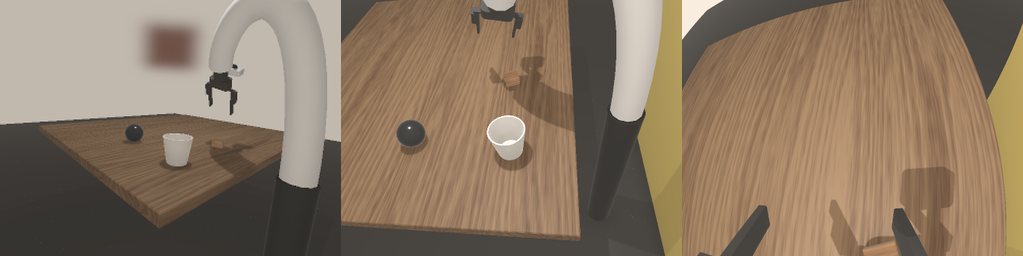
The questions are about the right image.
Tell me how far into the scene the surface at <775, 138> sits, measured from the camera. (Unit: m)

Depth: 0.345 m.

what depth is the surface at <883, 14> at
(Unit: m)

It's about 0.454 m away.

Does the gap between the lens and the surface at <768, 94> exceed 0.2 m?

yes

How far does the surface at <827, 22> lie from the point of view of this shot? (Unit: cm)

About 48.8 cm.

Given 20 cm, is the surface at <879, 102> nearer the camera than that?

no

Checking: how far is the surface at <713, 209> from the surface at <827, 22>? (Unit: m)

Straight line: 0.530 m.

